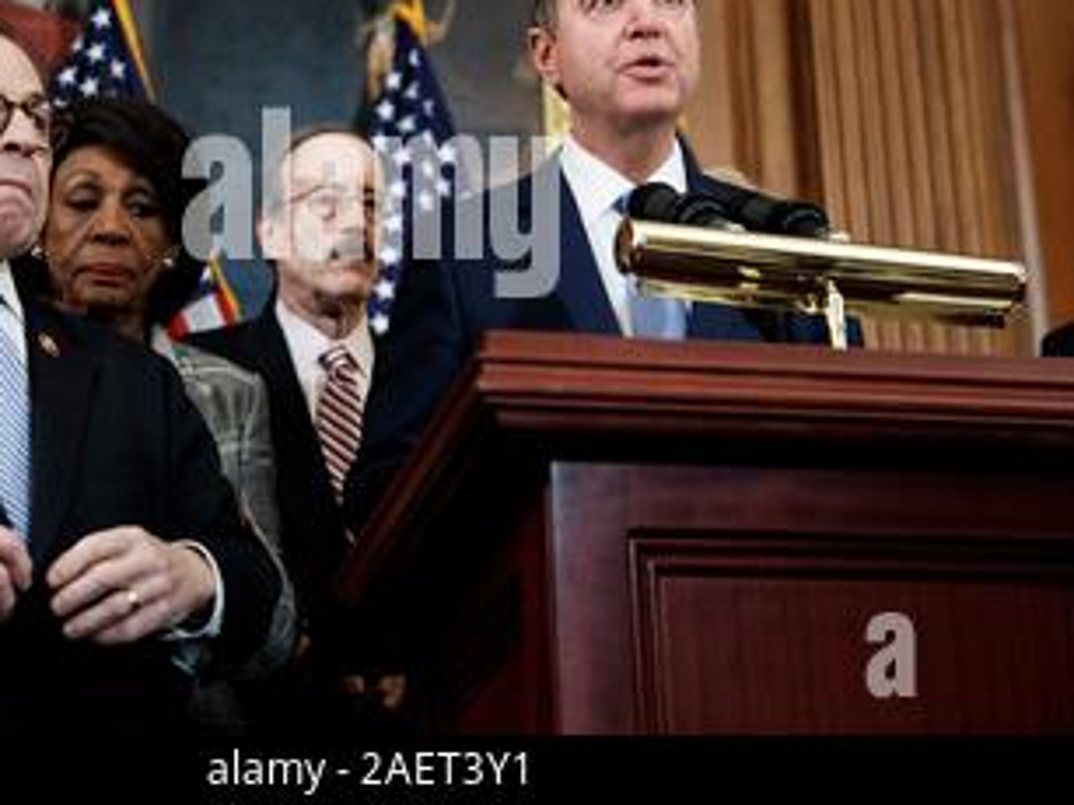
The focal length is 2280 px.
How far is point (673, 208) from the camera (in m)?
2.662
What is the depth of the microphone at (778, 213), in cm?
275.0
